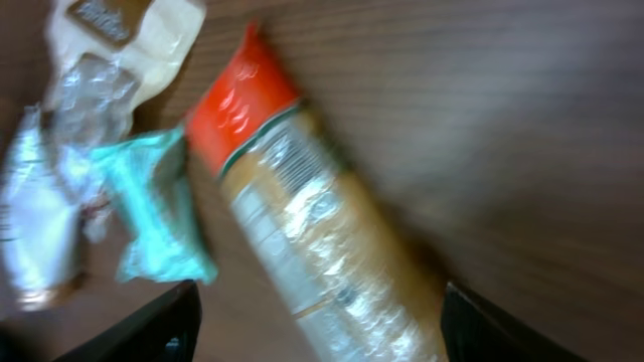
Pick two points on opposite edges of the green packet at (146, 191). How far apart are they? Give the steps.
True span: about 12.5 cm
Opposite edges: (134, 138), (168, 281)
Apparent span = sqrt((168 - 134)^2 + (281 - 138)^2) = 147 px
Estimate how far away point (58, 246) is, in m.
0.352
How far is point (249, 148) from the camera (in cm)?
17.9
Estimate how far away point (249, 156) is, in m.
0.180
